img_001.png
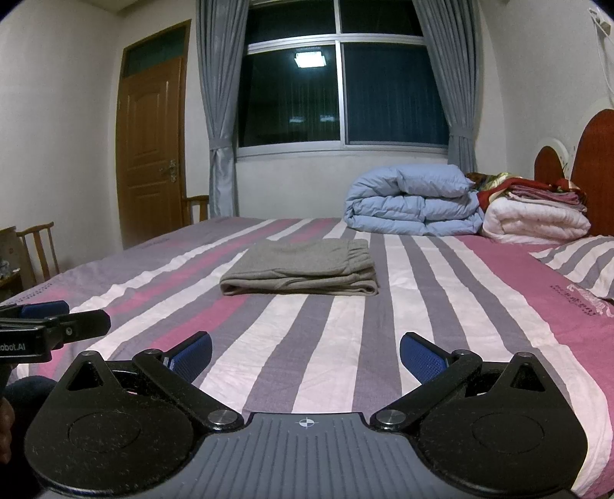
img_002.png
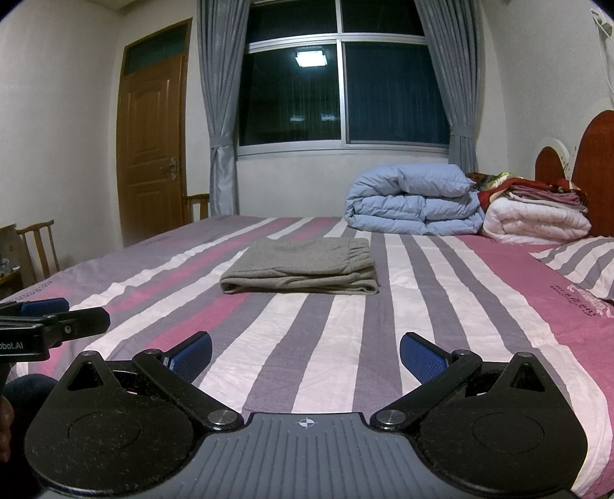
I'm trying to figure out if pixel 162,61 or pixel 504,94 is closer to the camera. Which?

pixel 504,94

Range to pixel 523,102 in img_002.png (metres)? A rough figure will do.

1.2 m

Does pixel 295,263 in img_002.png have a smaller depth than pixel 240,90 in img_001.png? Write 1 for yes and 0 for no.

1

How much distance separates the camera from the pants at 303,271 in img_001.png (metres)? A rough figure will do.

0.5 m

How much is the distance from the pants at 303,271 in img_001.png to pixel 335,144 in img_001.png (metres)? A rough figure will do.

1.6 m

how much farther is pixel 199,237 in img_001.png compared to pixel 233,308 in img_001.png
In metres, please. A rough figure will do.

0.6 m

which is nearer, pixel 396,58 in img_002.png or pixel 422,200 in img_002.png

pixel 422,200 in img_002.png

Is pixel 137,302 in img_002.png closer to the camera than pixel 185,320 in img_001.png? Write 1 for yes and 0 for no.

0

